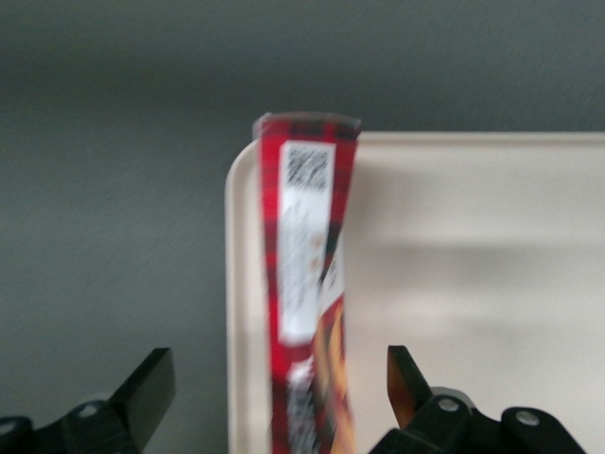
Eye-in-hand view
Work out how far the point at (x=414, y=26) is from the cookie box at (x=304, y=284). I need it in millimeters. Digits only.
198

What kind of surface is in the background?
The background is a plain, dark grey surface.

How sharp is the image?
The image is somewhat blurry, so the small print on the label can't be read.

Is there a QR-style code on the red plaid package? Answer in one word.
Yes

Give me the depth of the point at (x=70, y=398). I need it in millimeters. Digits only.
250

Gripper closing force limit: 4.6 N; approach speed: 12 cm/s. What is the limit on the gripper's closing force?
The closing force limit is 4.6 N.

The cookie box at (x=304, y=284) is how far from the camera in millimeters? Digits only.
131

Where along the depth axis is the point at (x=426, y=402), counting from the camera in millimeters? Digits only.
107

